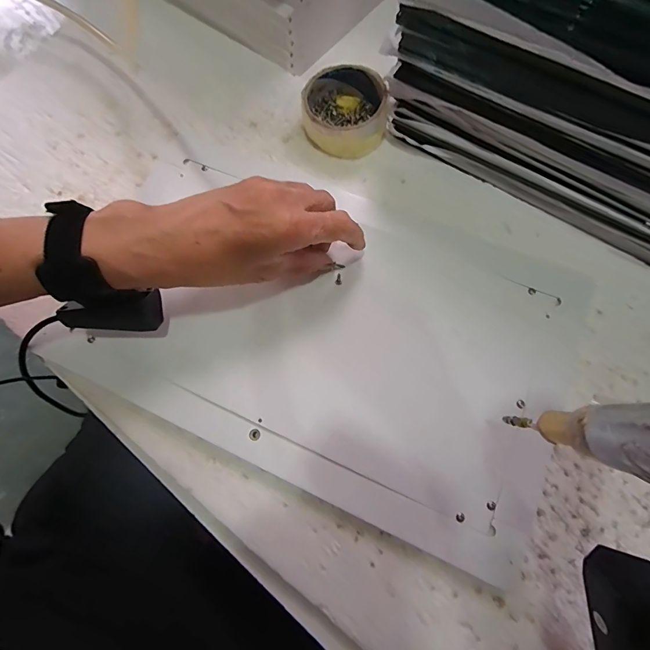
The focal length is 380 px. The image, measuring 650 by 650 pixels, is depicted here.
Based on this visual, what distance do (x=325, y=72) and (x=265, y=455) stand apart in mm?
371

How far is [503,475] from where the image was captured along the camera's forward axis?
283 millimetres

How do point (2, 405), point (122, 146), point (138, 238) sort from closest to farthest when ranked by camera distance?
1. point (138, 238)
2. point (122, 146)
3. point (2, 405)

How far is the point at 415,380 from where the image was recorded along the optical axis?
30.6 cm

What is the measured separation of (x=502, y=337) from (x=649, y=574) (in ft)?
0.547

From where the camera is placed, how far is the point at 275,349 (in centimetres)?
31.0

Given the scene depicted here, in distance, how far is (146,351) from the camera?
1.059ft

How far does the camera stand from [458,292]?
330mm

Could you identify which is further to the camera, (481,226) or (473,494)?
(481,226)

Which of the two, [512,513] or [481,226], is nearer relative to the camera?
[512,513]

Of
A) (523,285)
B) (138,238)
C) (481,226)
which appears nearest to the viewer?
(138,238)

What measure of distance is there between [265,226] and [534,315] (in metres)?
0.235

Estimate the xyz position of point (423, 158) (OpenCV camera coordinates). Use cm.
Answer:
(10.3, -17.3, 39.1)

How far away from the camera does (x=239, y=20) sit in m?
0.733

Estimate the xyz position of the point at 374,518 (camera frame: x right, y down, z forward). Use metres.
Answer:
(0.037, 0.147, 0.286)

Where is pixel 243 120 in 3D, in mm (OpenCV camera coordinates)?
(-89, -224, 413)

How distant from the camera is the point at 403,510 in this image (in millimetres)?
284

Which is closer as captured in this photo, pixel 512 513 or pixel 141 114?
pixel 512 513

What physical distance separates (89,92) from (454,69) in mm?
392

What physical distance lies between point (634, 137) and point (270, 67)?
366mm

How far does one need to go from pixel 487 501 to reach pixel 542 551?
5.7 centimetres

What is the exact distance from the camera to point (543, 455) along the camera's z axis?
0.942 ft

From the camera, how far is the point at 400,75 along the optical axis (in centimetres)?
34.8
